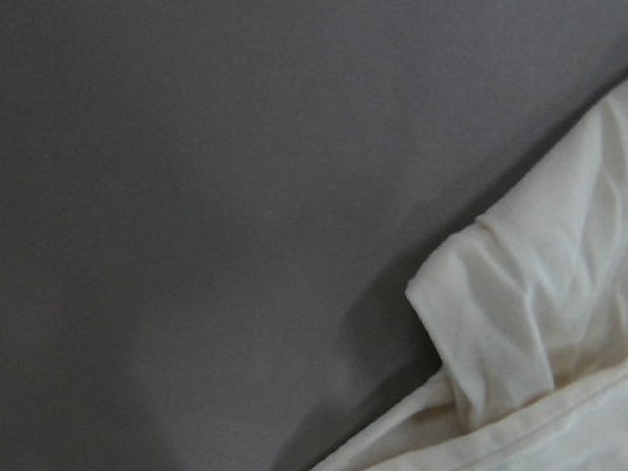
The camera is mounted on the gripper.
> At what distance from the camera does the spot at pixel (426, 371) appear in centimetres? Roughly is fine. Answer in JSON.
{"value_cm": 16}
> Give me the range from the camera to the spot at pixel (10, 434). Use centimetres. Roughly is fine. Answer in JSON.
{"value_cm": 14}
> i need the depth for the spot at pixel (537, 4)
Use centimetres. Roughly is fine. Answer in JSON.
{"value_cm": 16}
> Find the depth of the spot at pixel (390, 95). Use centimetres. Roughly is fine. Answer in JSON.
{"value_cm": 15}
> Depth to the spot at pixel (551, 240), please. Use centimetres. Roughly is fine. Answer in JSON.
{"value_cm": 15}
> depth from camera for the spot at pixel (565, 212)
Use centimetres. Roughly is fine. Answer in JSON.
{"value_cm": 15}
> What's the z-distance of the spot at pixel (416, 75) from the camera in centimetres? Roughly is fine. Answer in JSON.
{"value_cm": 16}
